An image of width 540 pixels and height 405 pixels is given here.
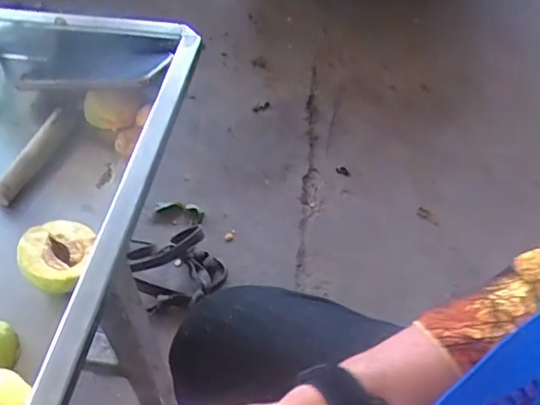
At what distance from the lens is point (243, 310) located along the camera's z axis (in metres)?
0.440

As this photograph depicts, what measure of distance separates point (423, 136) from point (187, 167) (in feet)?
1.740

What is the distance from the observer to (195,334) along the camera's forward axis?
43.4cm

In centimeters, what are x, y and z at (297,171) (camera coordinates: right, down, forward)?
(5.3, -6.0, 106.0)

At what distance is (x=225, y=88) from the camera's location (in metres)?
1.172

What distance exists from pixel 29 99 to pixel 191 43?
0.187m

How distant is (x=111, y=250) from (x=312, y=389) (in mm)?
204

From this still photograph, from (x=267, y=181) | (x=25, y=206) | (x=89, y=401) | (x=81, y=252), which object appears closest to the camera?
(x=81, y=252)

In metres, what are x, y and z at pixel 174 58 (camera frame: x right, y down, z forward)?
(-0.096, -0.145, 0.556)

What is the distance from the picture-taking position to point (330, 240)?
1.007 metres

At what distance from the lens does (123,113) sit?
22.37 inches

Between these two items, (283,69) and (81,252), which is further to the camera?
(283,69)

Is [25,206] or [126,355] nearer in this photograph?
[25,206]

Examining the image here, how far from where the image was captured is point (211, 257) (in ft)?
3.060

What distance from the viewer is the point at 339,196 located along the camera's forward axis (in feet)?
3.562

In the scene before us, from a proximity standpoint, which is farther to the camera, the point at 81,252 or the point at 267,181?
the point at 267,181

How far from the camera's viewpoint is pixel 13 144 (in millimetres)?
575

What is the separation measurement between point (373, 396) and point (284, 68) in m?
1.066

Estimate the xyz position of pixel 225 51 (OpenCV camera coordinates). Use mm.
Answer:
(-103, -351, 1281)

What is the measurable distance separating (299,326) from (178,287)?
0.496 metres

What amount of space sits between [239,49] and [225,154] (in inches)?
12.80

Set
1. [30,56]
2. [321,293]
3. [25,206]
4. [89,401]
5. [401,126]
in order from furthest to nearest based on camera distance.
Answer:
[401,126] > [321,293] > [89,401] > [30,56] > [25,206]

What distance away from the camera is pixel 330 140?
3.756 ft
